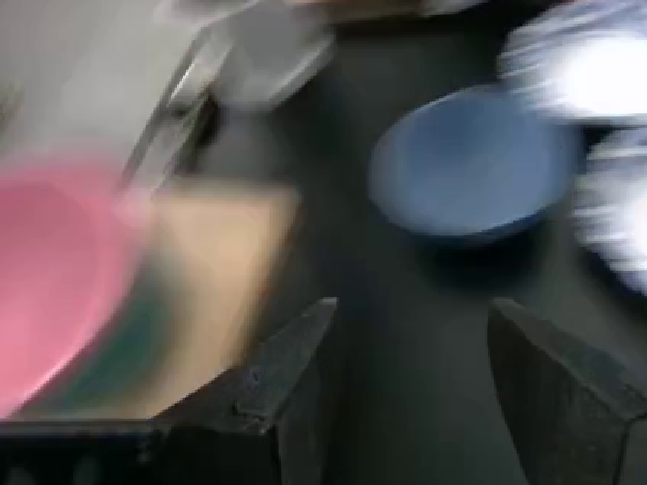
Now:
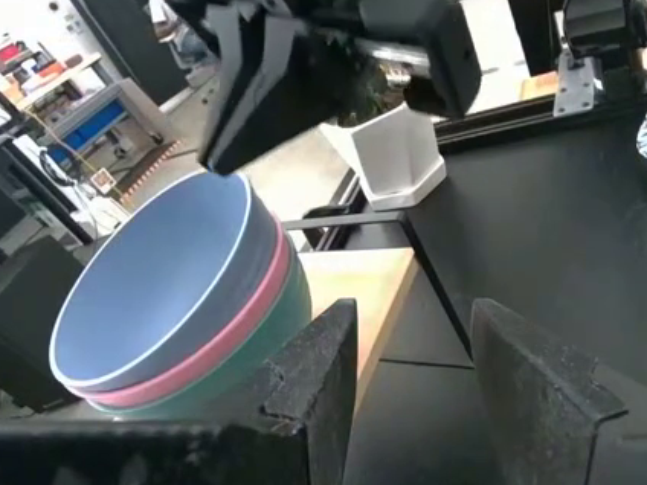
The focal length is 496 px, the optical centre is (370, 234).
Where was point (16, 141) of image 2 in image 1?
out of view
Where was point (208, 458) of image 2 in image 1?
on the gripper
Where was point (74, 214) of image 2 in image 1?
out of view
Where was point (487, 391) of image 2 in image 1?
on the gripper
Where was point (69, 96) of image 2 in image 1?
out of view
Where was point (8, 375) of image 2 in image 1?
out of view
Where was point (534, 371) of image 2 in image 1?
on the gripper
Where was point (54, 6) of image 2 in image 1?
out of view
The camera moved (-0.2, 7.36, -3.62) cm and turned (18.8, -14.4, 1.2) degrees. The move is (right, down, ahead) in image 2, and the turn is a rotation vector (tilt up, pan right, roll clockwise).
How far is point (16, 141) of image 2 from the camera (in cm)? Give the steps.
Same point in image 1: out of view, so can't triangulate
Estimated depth ≈ 324.6 cm
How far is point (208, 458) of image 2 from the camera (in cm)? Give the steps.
Same point in image 1: it moves with the camera, so can't triangulate
Estimated depth ≈ 3.5 cm
